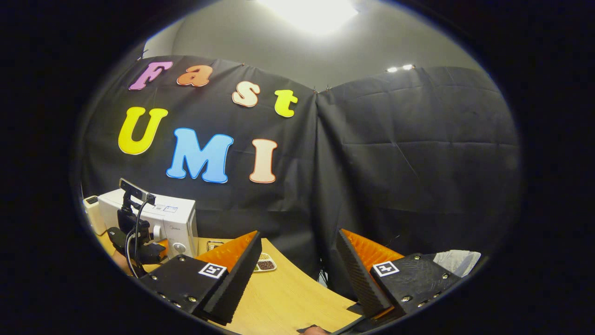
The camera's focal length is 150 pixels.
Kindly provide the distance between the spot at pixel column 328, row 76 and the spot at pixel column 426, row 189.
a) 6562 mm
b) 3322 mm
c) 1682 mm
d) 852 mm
c)
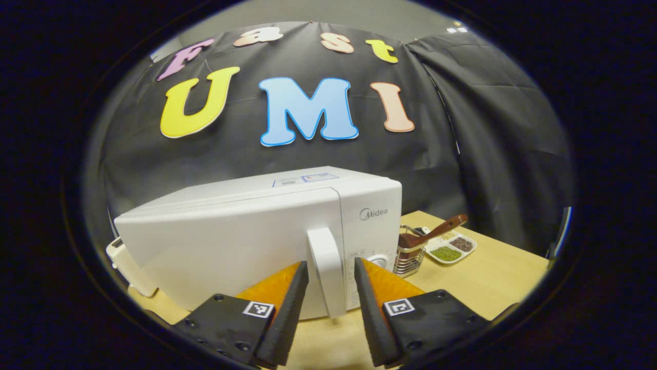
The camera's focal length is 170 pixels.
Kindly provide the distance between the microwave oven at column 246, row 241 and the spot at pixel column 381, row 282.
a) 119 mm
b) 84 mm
a)
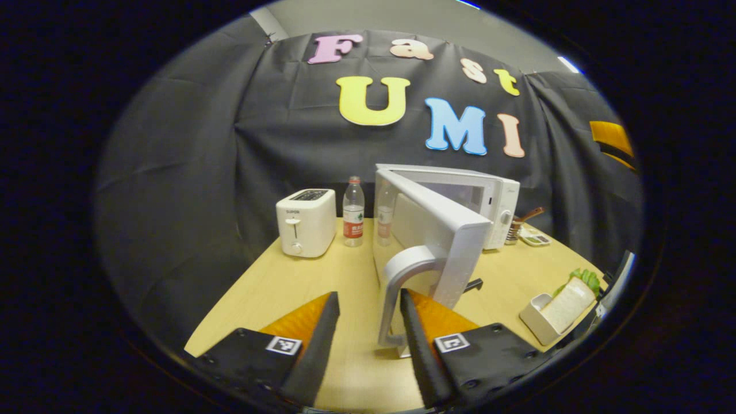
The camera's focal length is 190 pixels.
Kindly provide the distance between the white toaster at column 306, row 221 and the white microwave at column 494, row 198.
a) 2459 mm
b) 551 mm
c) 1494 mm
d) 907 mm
b)
